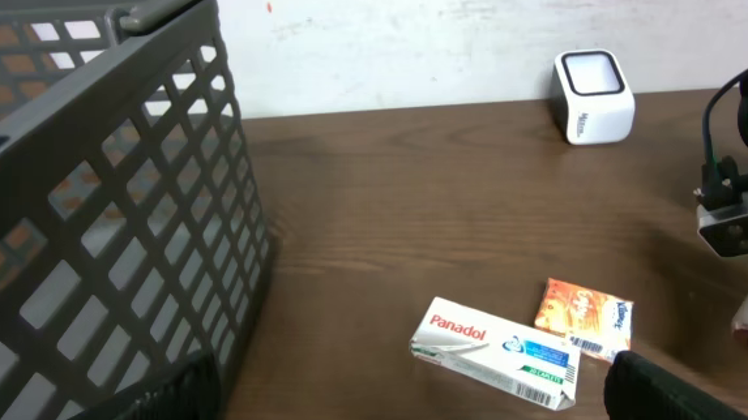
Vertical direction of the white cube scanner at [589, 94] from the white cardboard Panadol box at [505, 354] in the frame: up
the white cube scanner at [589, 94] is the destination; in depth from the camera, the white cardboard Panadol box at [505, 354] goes farther
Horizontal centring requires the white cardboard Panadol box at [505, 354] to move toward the left.
